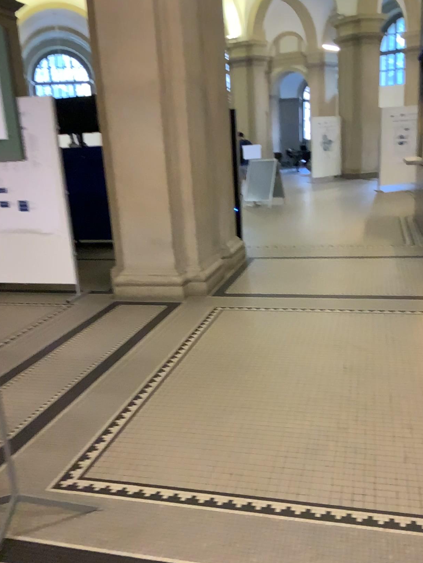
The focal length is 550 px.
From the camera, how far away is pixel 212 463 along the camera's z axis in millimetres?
2518

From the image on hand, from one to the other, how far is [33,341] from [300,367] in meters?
2.06

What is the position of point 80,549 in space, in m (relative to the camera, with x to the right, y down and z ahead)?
(-0.48, 0.99, 2.03)

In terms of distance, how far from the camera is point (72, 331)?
4.40m

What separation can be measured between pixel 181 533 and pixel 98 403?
123 cm

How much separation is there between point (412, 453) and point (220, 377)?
126 cm

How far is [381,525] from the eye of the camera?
2.04 metres

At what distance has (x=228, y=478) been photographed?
240 centimetres

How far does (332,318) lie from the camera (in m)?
4.36

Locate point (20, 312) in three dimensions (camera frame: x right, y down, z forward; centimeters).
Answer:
(-171, 29, 500)

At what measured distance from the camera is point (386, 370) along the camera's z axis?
3370 mm

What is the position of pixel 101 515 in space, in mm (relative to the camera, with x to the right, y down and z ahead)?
(-443, 939, 2217)

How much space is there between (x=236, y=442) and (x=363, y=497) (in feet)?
2.25

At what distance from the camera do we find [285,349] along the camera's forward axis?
379 cm

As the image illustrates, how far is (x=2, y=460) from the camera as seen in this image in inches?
103

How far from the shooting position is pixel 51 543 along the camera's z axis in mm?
2071

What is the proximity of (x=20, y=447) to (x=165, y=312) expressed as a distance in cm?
215

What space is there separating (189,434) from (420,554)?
4.03ft
